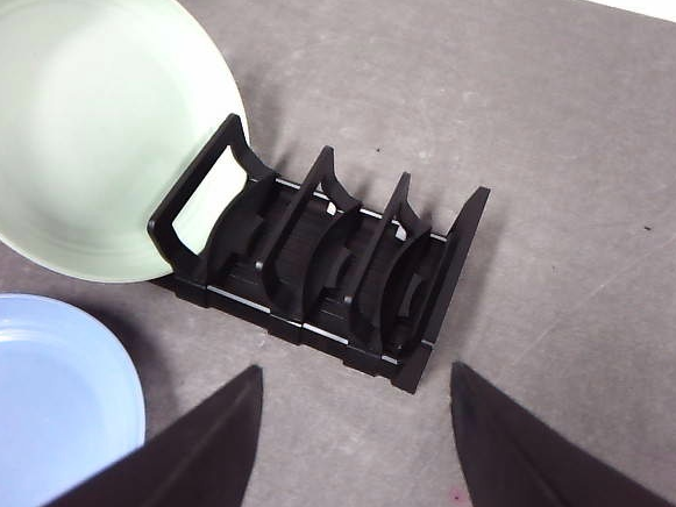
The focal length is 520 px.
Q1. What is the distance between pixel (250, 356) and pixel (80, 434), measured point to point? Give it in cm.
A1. approx. 10.6 centimetres

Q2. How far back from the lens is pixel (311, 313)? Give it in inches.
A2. approx. 13.7 inches

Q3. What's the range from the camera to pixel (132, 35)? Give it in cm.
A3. approx. 35.7 centimetres

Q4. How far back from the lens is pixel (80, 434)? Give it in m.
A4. approx. 0.313 metres

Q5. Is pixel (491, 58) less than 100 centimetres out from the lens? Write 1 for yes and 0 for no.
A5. 1

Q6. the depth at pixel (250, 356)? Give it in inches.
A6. approx. 13.8 inches

